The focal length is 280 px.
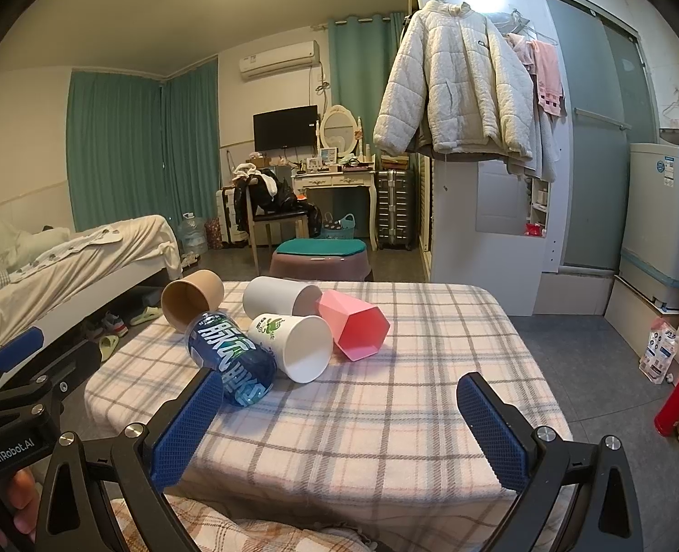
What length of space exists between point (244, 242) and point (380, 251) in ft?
4.752

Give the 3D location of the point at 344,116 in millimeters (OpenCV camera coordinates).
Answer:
(44, -1585, 2469)

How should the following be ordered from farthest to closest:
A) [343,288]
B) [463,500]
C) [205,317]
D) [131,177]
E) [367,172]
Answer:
[131,177] > [367,172] > [343,288] > [205,317] > [463,500]

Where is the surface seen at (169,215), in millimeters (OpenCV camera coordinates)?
(-2385, -872, 3367)

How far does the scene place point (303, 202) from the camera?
199.2cm

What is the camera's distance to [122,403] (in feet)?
0.767

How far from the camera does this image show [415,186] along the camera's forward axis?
92.43 inches

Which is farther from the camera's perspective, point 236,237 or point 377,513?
point 236,237

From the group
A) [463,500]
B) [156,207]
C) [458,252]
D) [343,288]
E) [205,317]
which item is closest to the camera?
[463,500]

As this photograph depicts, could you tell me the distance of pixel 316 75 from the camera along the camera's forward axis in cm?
241.5

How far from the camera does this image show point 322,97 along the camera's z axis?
2496 mm

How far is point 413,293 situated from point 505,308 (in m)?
1.133

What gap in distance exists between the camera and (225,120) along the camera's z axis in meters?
2.816

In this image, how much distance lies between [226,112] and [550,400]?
3.673 m

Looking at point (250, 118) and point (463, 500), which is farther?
point (250, 118)

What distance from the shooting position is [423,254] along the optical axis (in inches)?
82.01

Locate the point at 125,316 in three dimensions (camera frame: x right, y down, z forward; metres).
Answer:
(-1.437, 0.248, 1.469)

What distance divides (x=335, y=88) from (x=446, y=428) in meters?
3.026

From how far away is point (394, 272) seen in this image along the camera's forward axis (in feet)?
6.608

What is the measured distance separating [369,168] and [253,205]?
106.8 cm

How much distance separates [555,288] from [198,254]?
10.236 feet

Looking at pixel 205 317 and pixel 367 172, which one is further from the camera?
pixel 367 172

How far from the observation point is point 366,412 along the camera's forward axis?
242 millimetres
